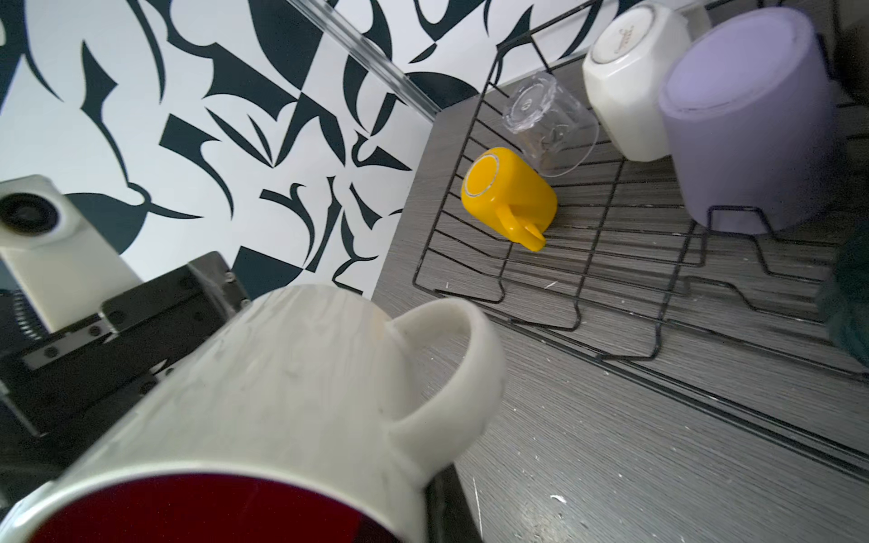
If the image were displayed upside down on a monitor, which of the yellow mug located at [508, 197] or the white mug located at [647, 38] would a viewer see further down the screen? The white mug.
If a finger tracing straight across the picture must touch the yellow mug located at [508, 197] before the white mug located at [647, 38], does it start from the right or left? Left.
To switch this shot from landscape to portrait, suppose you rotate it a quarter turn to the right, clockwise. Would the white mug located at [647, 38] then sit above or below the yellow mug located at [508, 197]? Below.
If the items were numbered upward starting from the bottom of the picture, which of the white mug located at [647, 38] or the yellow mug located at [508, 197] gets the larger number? The white mug.
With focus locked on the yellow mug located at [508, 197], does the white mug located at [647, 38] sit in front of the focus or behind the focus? In front of the focus.
